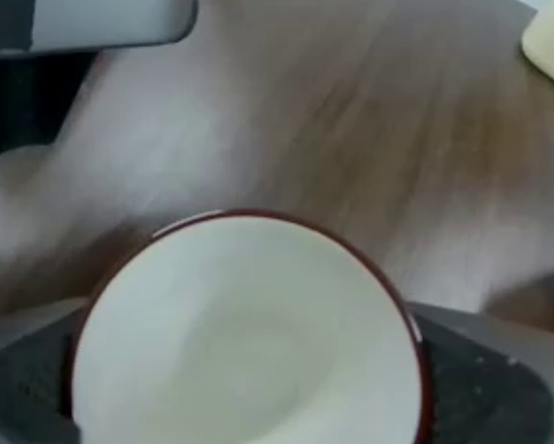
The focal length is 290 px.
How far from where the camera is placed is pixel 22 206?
17.0 cm

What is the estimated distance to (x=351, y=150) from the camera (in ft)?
0.66

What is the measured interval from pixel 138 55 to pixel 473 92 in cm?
33.1

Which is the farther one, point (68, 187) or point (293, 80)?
point (293, 80)

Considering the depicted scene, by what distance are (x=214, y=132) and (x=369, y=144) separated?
11.4 centimetres

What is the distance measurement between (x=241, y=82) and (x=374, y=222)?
0.15m

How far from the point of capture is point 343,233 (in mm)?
177

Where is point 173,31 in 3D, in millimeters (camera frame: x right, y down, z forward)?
(-34, -62, 79)

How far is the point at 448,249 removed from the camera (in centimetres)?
17.6

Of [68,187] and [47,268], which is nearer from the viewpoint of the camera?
[47,268]

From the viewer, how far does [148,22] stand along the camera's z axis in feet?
0.24

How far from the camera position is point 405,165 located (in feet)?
0.65

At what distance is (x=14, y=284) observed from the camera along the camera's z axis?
150 millimetres

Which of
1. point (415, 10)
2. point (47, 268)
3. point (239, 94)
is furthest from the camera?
point (415, 10)

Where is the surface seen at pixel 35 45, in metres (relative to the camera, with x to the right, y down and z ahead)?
(-0.072, -0.050, 0.059)

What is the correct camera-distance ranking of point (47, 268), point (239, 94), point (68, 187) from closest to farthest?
1. point (47, 268)
2. point (68, 187)
3. point (239, 94)

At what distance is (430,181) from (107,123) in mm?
251

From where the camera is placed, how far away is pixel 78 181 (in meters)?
0.18

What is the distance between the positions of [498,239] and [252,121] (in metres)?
0.19

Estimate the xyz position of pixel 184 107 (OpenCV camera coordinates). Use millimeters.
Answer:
(-73, -90, 210)

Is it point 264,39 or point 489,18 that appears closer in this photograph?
point 264,39

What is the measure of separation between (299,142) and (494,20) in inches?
14.80

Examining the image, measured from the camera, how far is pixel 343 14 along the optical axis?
0.890 ft
